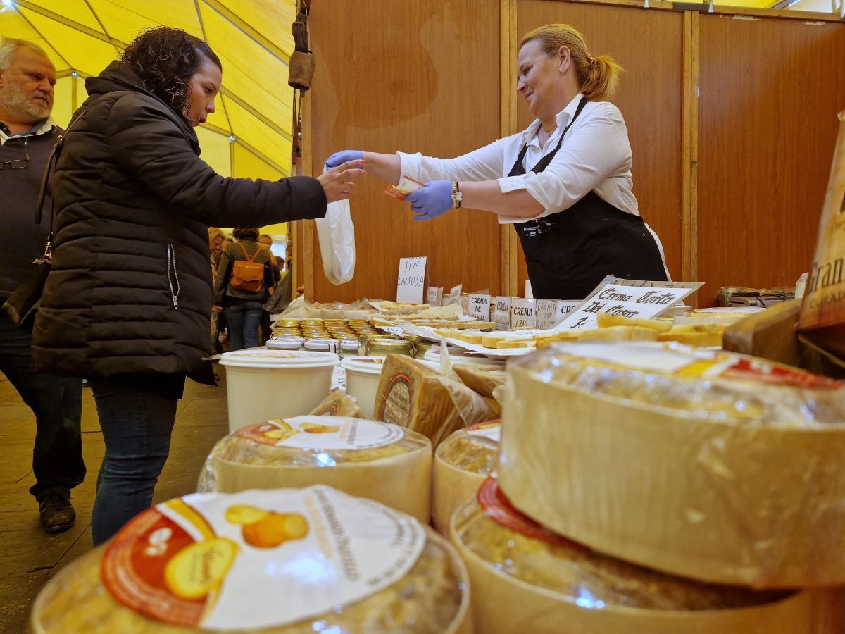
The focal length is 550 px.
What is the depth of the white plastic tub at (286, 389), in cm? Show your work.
Opposite edges: (218, 362), (339, 362)
True span ≈ 22.9 cm
Span in pixels = 339 - 218 = 121 px
Distance = focal length * true span / span in pixels = 550 * 22.9 / 121 = 104.1 cm
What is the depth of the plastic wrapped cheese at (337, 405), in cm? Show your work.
Opposite edges: (309, 413), (365, 417)
True span ≈ 8.9 cm
Span in pixels = sqrt((365 - 309)^2 + (417 - 413)^2) = 56 px
Distance = focal length * true span / span in pixels = 550 * 8.9 / 56 = 87.4 cm
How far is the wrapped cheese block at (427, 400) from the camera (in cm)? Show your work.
Opposite edges: (383, 363), (495, 416)
True span ≈ 17.4 cm
Span in pixels = sqrt((495 - 383)^2 + (416 - 363)^2) = 124 px
Distance = focal length * true span / span in pixels = 550 * 17.4 / 124 = 77.2 cm
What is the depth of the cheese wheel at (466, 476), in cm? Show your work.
Opposite edges: (455, 431), (447, 535)
True span ≈ 11.4 cm
Span in pixels = sqrt((455 - 447)^2 + (535 - 431)^2) = 104 px
Distance = focal length * true span / span in pixels = 550 * 11.4 / 104 = 60.3 cm
